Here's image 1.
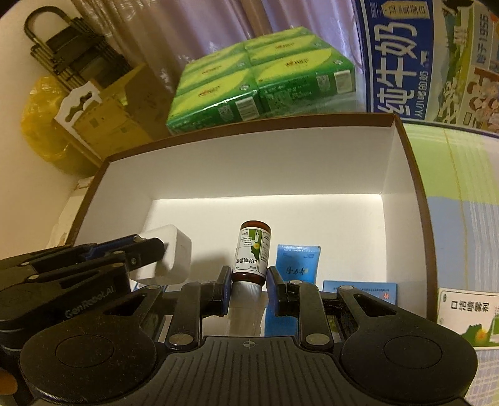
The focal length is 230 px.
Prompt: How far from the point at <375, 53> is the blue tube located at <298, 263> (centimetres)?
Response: Straight-line distance, the blue tube located at <298, 263> to the point at <375, 53>: 26.8 cm.

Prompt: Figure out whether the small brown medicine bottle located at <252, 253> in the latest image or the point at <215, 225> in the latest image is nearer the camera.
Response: Checking the point at <215, 225> in the latest image against the small brown medicine bottle located at <252, 253> in the latest image, the one with less depth is the small brown medicine bottle located at <252, 253> in the latest image.

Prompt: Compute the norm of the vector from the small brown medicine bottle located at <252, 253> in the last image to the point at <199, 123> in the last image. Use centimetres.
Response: distance from the small brown medicine bottle located at <252, 253> in the last image to the point at <199, 123> in the last image is roughly 21.9 cm

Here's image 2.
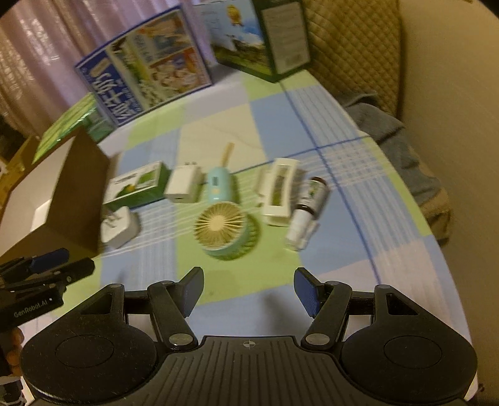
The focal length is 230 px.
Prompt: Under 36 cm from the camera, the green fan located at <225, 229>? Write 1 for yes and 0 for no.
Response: 1

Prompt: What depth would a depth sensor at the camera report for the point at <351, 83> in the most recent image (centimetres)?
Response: From the lens, the point at <351, 83> in the most recent image is about 61.4 cm away.

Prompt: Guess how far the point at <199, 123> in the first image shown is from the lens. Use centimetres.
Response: From where the picture was taken, the point at <199, 123> in the first image shown is about 28.8 cm away.

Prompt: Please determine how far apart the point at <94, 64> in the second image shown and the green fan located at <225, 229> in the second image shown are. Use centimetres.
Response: The straight-line distance between the point at <94, 64> in the second image shown and the green fan located at <225, 229> in the second image shown is 49.8 cm.

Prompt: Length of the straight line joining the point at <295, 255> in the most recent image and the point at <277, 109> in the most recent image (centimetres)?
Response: The vector from the point at <295, 255> in the most recent image to the point at <277, 109> in the most recent image has a length of 27.4 cm.

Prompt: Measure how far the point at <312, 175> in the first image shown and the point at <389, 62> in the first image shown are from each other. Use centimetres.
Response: The distance separating the point at <312, 175> in the first image shown and the point at <389, 62> in the first image shown is roughly 18.3 cm.

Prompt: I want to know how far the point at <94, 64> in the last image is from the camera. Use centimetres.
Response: Relative to the camera, the point at <94, 64> in the last image sits at a depth of 35.5 cm.

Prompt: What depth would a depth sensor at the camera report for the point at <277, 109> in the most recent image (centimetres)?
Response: The range from the camera to the point at <277, 109> in the most recent image is 39.2 cm.

